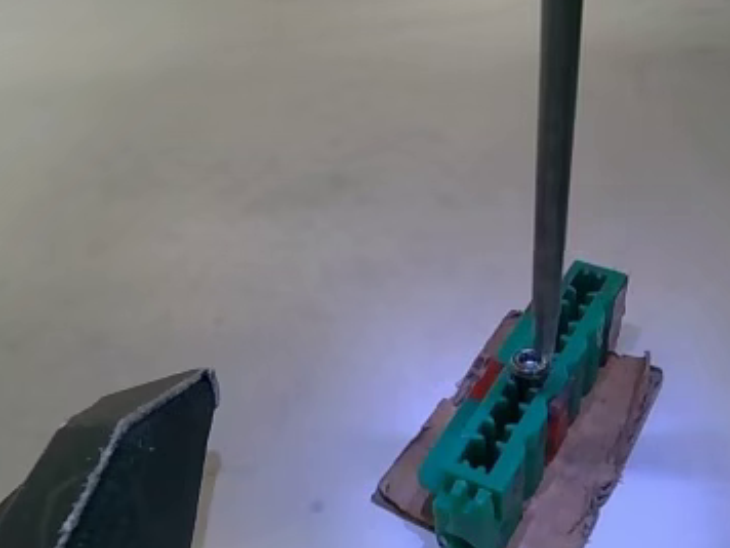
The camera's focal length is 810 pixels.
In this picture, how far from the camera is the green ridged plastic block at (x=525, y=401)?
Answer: 10.5 cm
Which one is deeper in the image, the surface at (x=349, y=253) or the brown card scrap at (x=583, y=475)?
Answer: the surface at (x=349, y=253)
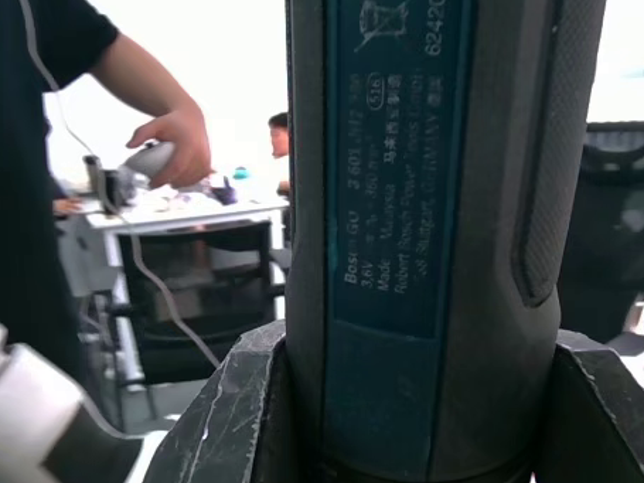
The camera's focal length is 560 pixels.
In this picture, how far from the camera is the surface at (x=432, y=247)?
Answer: 6.1 cm
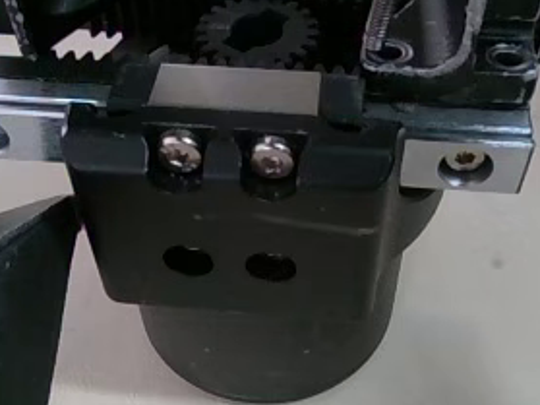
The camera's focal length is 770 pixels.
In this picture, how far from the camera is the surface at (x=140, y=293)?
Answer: 9.6 cm
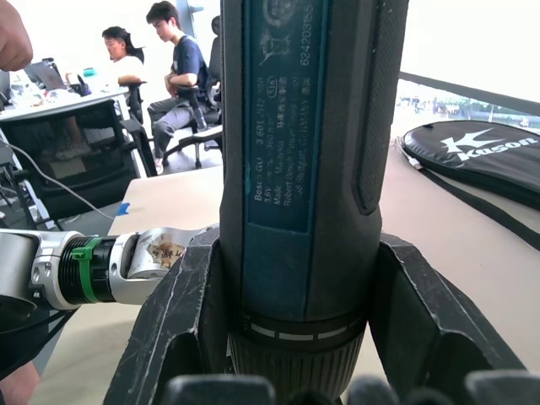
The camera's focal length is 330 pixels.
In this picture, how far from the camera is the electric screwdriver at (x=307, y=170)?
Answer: 6.2 cm
